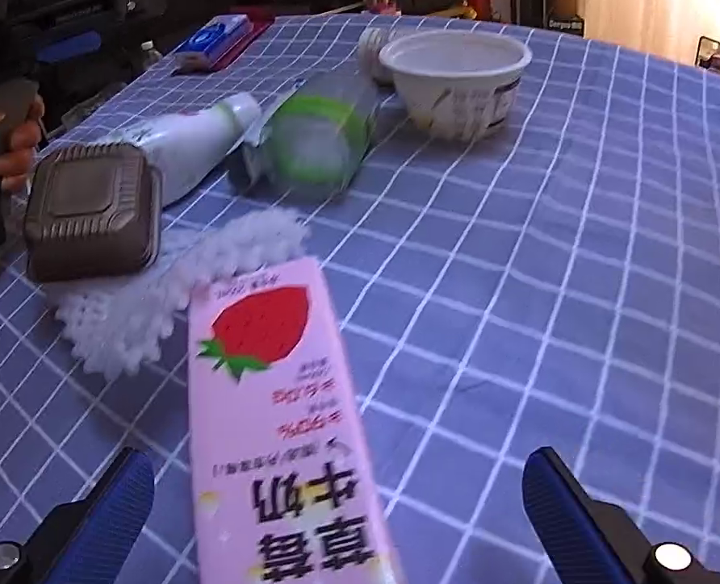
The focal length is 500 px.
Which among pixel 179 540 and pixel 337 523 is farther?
pixel 179 540

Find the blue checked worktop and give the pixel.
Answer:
(583, 278)

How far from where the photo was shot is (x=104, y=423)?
18.2 centimetres

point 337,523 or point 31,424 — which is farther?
point 31,424

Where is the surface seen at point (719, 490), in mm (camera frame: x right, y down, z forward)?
(127, 66, 129)

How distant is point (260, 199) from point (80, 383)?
142mm

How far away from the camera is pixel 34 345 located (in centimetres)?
22.2

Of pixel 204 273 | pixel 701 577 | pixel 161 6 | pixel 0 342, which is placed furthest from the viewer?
pixel 161 6

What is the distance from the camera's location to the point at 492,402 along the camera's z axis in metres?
0.170

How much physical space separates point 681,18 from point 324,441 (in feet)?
9.244

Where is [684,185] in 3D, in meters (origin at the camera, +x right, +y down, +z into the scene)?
(0.195, -0.067, 0.249)

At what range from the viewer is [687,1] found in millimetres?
1786

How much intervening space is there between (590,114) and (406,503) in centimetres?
29.6

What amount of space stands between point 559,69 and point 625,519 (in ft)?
1.212

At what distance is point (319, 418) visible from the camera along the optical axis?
129 millimetres

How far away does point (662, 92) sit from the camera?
12.41 inches

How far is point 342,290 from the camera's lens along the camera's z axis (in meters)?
0.220

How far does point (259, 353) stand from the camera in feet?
0.484
